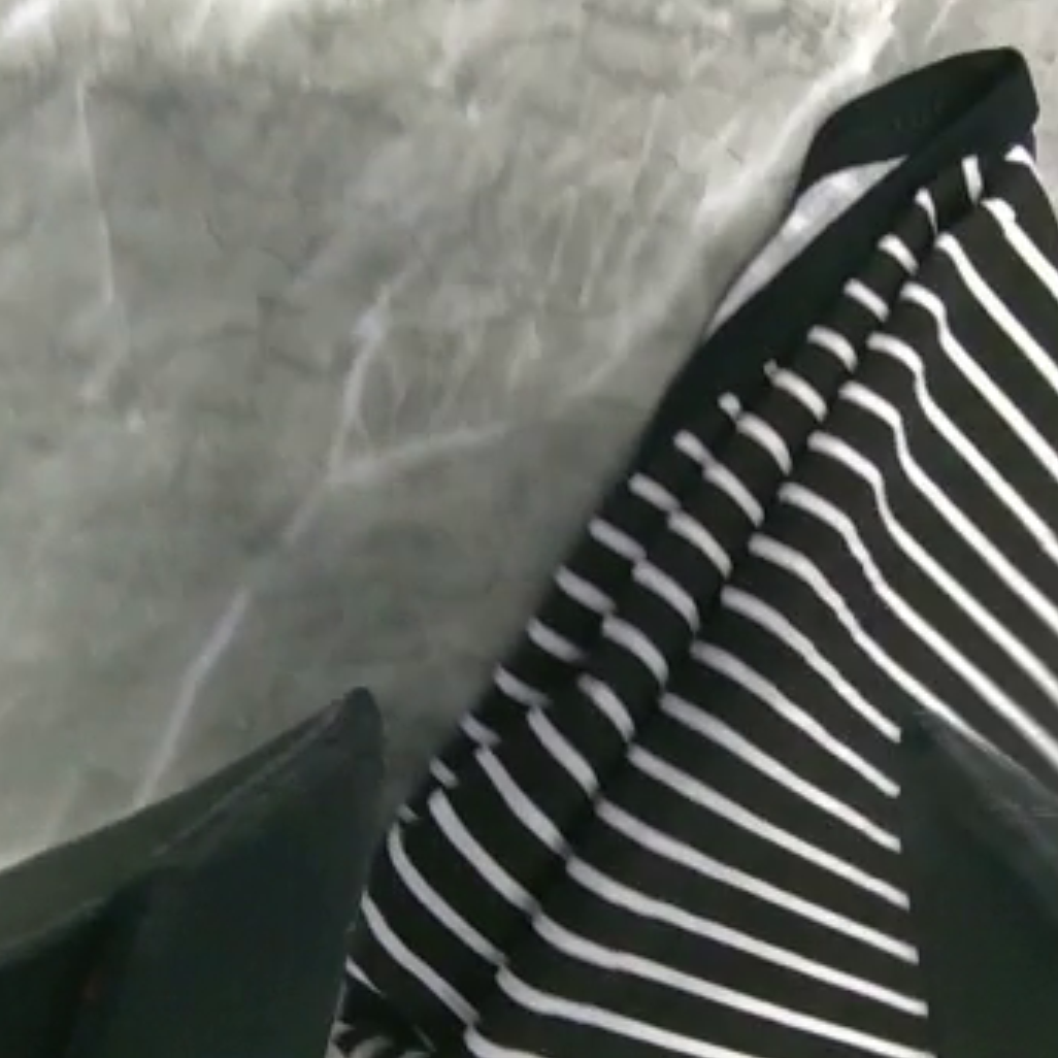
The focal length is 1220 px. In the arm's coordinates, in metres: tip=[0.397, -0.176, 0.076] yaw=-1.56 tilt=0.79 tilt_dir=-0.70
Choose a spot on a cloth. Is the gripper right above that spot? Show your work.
Cloth: pixel (892, 502)
Going straight down, the gripper lands at: (447, 598)
Offset right in the picture ≈ 0.081 m
Offset up in the picture ≈ 0.009 m
Picture right, in the arm's axes = (cos(yaw), sin(yaw)) = (cos(-1.56), sin(-1.56)) = (0.011, -1.000)
Picture up, in the arm's axes = (-sin(yaw), cos(yaw)) = (1.000, 0.011)
Move = offset right · picture right + offset up · picture up = 0.081 · (0.011, -1.000) + 0.009 · (1.000, 0.011) = (0.010, -0.081) m
New position = tip + move = (0.397, -0.176) + (0.010, -0.081) = (0.407, -0.257) m
Distance to move = √(0.010² + (-0.081)²) = 0.082 m
Lined up (within 0.02 m)? 0.082 ≥ 0.02, so no
